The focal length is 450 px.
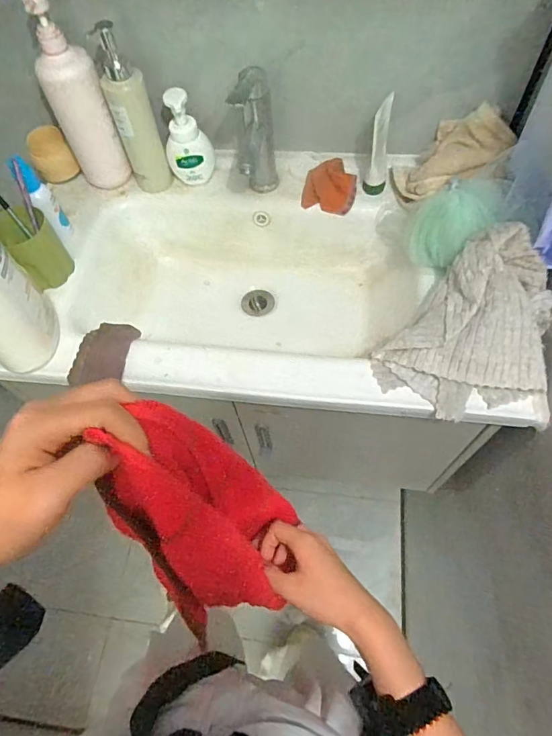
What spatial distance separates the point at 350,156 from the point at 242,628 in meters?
1.094

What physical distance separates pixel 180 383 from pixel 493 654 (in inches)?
23.47

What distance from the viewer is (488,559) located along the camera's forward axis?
70.3cm

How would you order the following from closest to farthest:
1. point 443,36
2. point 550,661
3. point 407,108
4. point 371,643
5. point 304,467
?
1. point 371,643
2. point 550,661
3. point 443,36
4. point 407,108
5. point 304,467

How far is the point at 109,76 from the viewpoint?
65.1 cm

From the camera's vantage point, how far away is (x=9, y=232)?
67.7 cm

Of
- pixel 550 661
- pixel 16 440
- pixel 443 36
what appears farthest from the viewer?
pixel 443 36

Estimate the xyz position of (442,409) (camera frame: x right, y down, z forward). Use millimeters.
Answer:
(205, 52, 551)

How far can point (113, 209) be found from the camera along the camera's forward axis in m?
0.781

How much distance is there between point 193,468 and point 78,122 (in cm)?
65.4

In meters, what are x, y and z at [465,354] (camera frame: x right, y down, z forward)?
(0.233, -0.017, 0.550)

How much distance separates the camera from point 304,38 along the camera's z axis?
65.1cm

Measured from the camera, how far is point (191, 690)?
15.17 inches

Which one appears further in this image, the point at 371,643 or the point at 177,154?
the point at 177,154

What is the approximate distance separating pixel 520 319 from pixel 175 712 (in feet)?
1.767

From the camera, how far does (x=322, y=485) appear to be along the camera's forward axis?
131.9cm

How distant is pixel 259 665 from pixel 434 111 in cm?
122.6

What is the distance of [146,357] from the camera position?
0.627 meters

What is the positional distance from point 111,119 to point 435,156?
0.505 metres

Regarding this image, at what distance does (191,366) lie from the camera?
0.620m

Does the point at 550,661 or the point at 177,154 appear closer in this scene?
the point at 550,661

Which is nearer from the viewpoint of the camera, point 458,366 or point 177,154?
point 458,366

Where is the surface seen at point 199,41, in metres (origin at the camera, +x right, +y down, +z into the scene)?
(-0.115, -0.493, 0.676)
